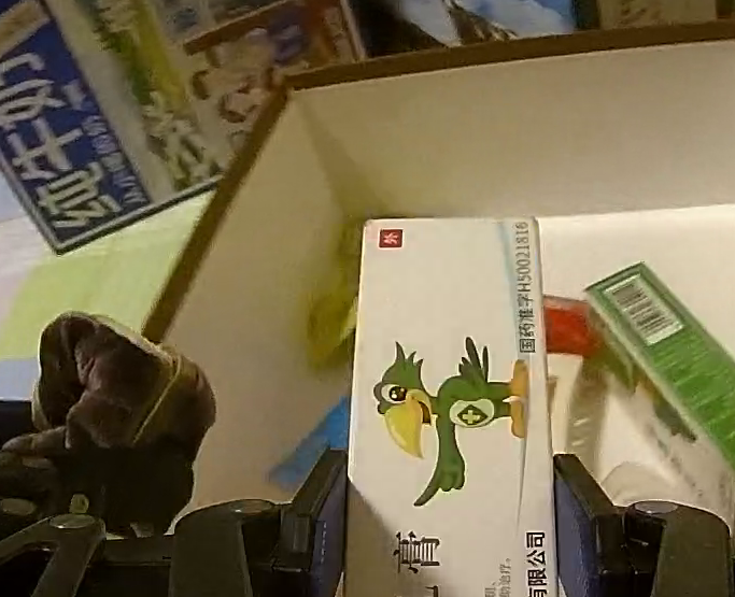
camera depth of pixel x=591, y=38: 37 cm
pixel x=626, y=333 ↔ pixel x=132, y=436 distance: 20 cm
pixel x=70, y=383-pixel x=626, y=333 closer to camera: pixel x=70, y=383
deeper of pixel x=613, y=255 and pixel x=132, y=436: pixel x=613, y=255
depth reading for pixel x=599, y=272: 42 cm
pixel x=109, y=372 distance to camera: 20 cm
